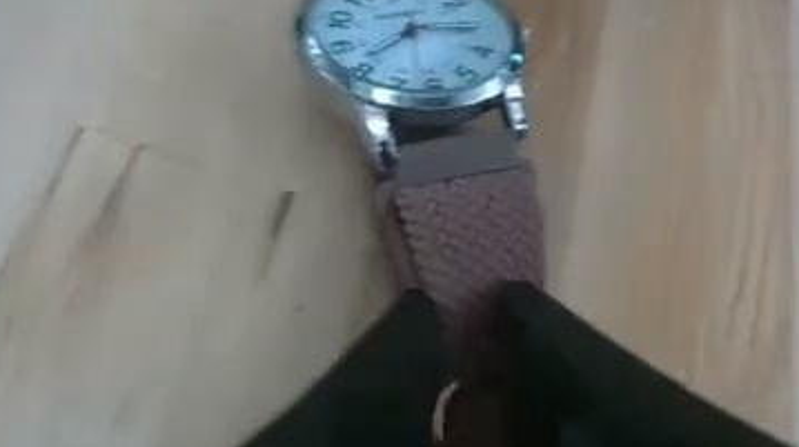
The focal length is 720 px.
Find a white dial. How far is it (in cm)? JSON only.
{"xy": [417, 36], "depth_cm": 11.4}
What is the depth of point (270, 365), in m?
0.107
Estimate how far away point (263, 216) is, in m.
0.117
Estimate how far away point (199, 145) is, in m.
0.119
